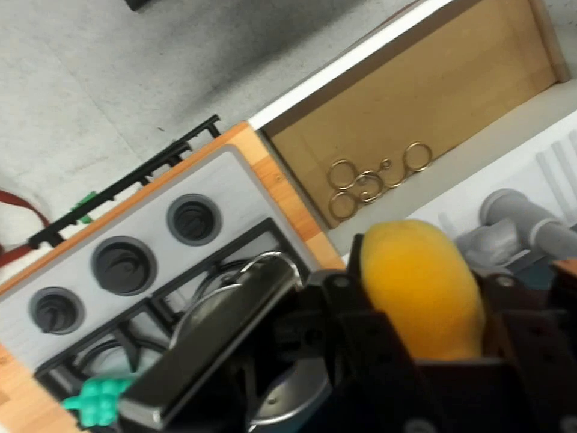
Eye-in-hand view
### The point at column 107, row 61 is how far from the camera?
Approximately 90.2 centimeters

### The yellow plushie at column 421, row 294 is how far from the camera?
Approximately 13.0 centimeters

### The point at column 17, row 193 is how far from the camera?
Approximately 97.3 centimeters

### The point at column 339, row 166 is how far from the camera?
Approximately 50.2 centimeters

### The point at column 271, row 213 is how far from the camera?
Approximately 40.5 centimeters

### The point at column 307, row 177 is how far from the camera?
Approximately 50.0 centimeters

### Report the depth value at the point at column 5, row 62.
Approximately 89.3 centimeters

